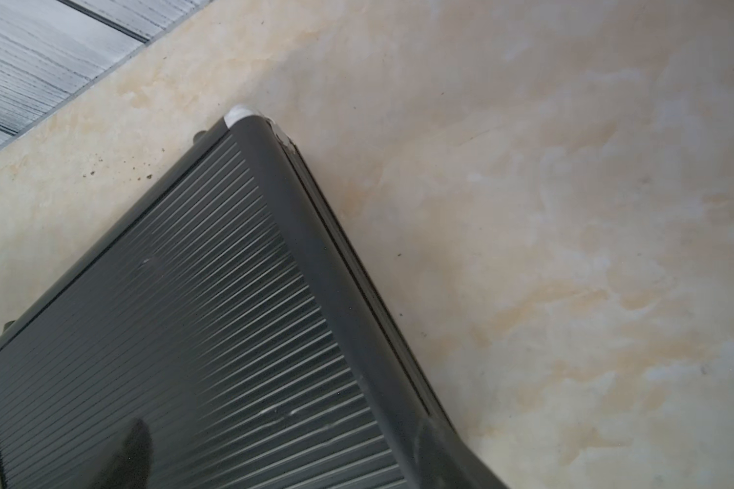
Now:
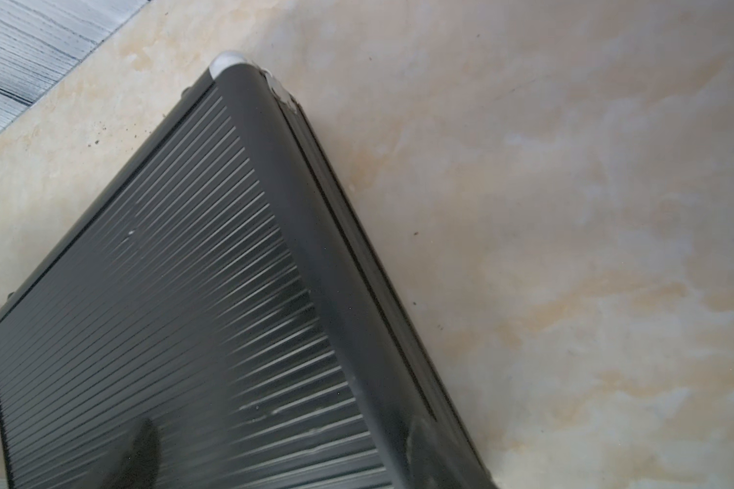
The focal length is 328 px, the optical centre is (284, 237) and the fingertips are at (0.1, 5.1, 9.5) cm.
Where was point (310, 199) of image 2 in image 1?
[316, 230]
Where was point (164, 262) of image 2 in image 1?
[182, 285]
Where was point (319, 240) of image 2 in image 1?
[326, 262]
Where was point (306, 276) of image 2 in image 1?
[317, 295]
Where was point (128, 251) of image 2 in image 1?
[143, 278]
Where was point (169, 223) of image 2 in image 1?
[187, 251]
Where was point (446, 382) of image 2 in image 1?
[431, 382]
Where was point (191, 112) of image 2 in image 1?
[207, 155]
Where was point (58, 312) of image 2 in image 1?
[68, 336]
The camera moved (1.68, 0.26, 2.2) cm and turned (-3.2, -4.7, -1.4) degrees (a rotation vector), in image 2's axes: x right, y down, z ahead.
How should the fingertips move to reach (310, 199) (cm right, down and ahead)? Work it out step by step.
Match in image 1: (316, 230)
Lens distortion: small
Without the rotation = (316, 230) rotated by (3.2, 4.7, 1.4) degrees = (344, 213)
Shift in x = 344 − 310 = 34 px
Pixels from centre = 344 − 284 = 60 px
Depth = (focal length × move right − pixels from centre × move ahead) ÷ shift = (328 × 1.68 − 60 × 2.2) ÷ 34 = (551.04 − 132) ÷ 34 = 419.04 ÷ 34 = 12.3 cm
Right of the camera = (x − centre x) × depth ÷ focal length = (310 − 284) × 12.3 ÷ 328 = 1.0 cm
Down from the camera = (y − centre y) × depth ÷ focal length = (199 − 237) × 12.3 ÷ 328 = -1.4 cm
Offset = (right, down, depth) − fingertips = (1.0, -1.4, 12.3) − (0.1, 5.1, 9.5) = (0.9, -6.5, 2.8) cm
Between the fingers? no
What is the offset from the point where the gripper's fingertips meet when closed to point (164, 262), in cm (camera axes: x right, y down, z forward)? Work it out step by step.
Match in image 1: (182, 285)
Lens distortion: small
Without the rotation = (182, 285) rotated by (3.2, 4.7, 1.4) degrees = (211, 263)
Shift in x = 211 − 164 = 47 px
Pixels from centre = 211 − 284 = -73 px
Depth = (focal length × move right − pixels from centre × move ahead) ÷ shift = (328 × 1.68 − (-73) × 2.2) ÷ 47 = (551.04 − (-160.6)) ÷ 47 = 711.64 ÷ 47 = 15.1 cm
Right of the camera = (x − centre x) × depth ÷ focal length = (164 − 284) × 15.1 ÷ 328 = -5.5 cm
Down from the camera = (y − centre y) × depth ÷ focal length = (262 − 237) × 15.1 ÷ 328 = 1.2 cm
Offset = (right, down, depth) − fingertips = (-5.5, 1.2, 15.1) − (0.1, 5.1, 9.5) = (-5.6, -3.9, 5.6) cm
Between the fingers? no
